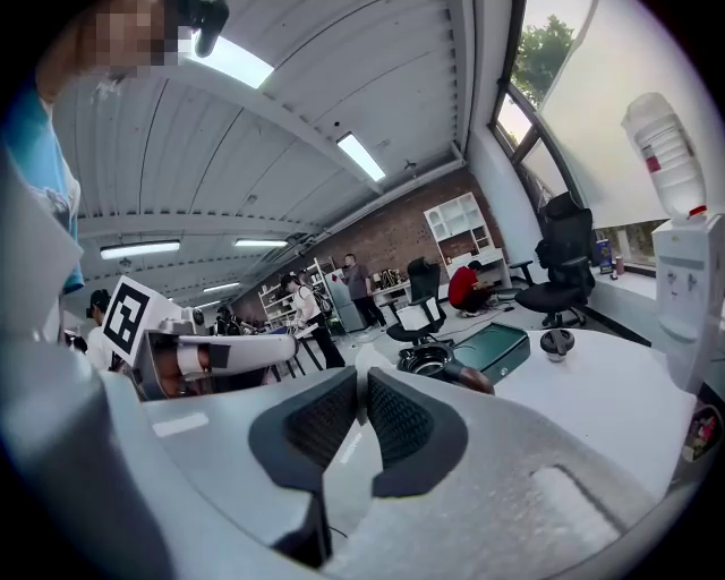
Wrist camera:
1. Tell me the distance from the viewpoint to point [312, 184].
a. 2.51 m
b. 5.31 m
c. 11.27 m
a.
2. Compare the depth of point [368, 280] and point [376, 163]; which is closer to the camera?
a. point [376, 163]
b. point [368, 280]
a.
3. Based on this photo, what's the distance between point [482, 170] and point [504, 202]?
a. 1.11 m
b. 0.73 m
b.
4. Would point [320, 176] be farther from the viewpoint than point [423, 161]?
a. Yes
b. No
b.
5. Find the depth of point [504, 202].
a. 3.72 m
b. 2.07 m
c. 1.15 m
b.
